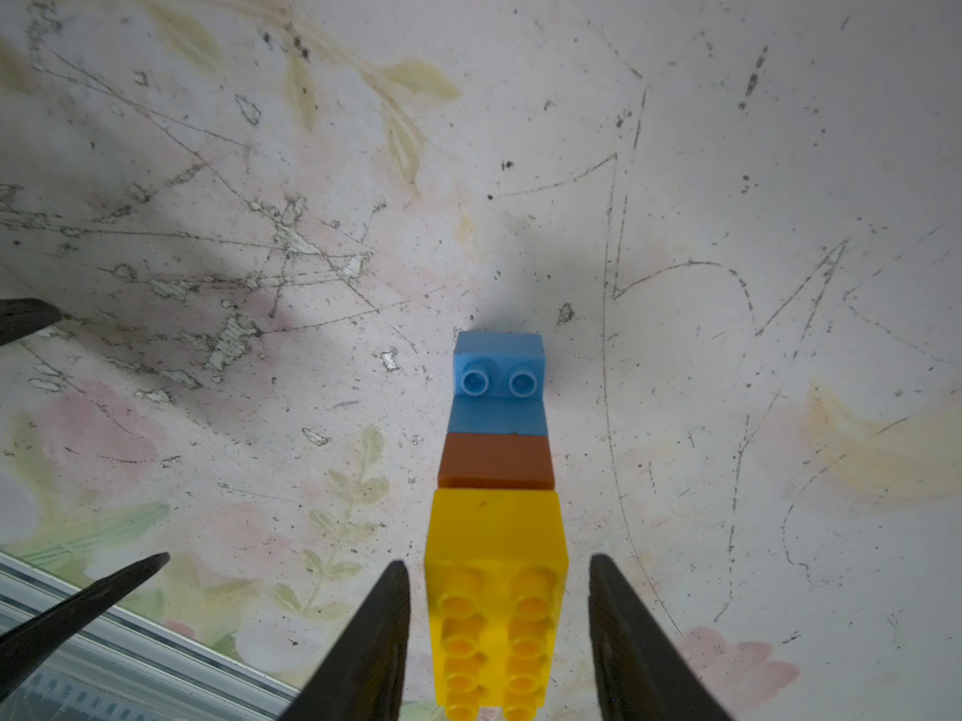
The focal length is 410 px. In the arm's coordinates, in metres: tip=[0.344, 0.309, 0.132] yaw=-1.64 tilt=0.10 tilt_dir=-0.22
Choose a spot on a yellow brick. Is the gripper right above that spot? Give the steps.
Yellow brick: at (497, 536)
Spot straight below the gripper: (497, 584)
Offset right in the picture ~ 0.000 m
Offset up in the picture ~ 0.010 m
Picture right, in the arm's axes = (cos(yaw), sin(yaw)) = (cos(-1.64), sin(-1.64)) = (-0.069, -0.998)
Picture up, in the arm's axes = (-sin(yaw), cos(yaw)) = (0.998, -0.069)
Move = offset right * picture right + offset up * picture up = 0.000 * (-0.069, -0.998) + 0.010 * (0.998, -0.069) = (0.010, -0.001) m
New position = tip + move = (0.344, 0.309) + (0.010, -0.001) = (0.354, 0.308) m
Length of the move = sqrt(0.010**2 + (-0.001)**2) = 0.010 m
Lined up (within 0.02 m)? 0.010 < 0.02, so yes
